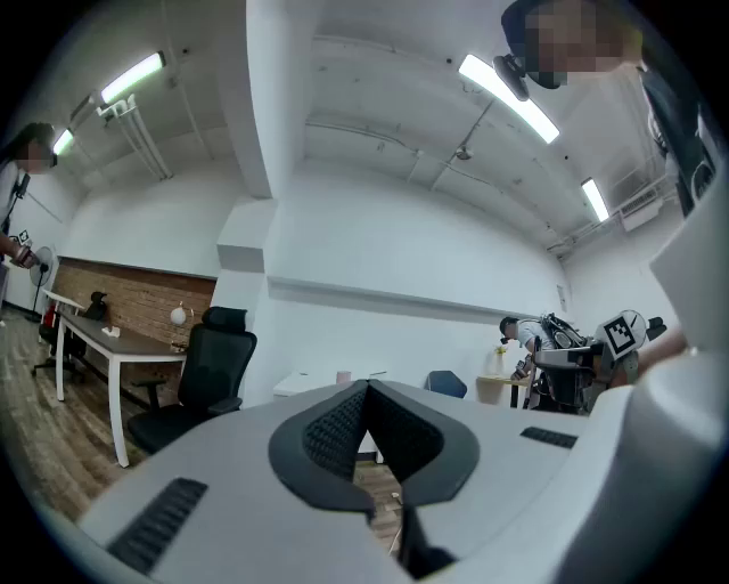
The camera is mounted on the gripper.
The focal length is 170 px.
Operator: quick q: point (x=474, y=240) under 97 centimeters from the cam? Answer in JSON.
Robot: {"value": false}
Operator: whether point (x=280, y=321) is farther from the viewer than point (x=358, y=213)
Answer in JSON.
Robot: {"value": false}
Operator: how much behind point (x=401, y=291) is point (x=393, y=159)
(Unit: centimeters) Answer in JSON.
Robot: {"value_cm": 30}
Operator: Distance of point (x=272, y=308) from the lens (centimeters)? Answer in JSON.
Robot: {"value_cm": 139}
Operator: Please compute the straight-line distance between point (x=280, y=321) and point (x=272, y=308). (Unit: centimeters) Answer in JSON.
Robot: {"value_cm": 13}
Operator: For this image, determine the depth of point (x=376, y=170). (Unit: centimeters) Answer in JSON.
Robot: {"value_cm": 199}
